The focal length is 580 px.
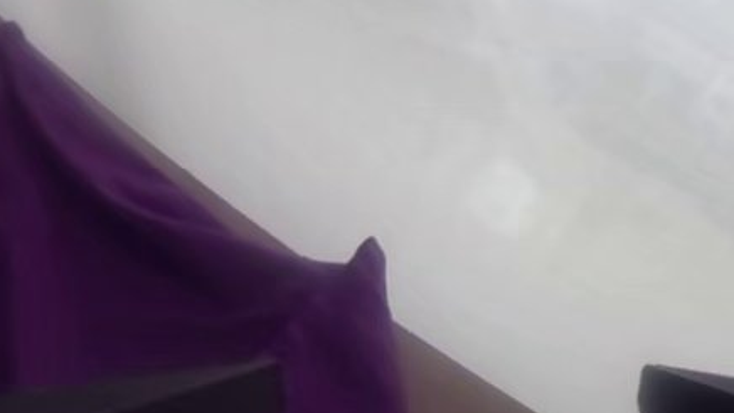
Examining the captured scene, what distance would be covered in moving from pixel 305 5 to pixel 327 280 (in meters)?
0.293

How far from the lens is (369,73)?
0.508 metres

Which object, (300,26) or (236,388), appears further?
(300,26)

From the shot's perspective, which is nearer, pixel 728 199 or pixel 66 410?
pixel 66 410

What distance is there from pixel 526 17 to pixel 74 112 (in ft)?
1.153

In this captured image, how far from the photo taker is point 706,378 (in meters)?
0.079

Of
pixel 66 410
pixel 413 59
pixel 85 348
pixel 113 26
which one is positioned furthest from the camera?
pixel 113 26

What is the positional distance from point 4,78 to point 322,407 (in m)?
0.376

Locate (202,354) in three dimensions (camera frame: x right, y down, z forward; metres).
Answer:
(-0.093, 0.080, 0.306)

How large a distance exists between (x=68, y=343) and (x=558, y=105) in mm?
380

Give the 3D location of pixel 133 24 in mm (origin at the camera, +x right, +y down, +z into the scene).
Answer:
(-298, -226, 661)

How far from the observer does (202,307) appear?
1.058ft

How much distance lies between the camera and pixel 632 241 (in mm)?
436

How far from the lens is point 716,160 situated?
0.374 m

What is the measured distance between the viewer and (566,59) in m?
0.409

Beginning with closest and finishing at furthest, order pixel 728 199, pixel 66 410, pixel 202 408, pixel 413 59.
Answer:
pixel 66 410, pixel 202 408, pixel 728 199, pixel 413 59

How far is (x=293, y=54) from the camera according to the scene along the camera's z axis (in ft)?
1.785

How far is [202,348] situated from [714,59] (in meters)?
0.383

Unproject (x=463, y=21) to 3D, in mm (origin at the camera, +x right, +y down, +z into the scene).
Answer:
(74, -148, 441)

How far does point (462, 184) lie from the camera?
0.500m

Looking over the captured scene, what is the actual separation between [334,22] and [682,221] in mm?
345

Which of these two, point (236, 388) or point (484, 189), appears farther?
point (484, 189)

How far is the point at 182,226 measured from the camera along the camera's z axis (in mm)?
345
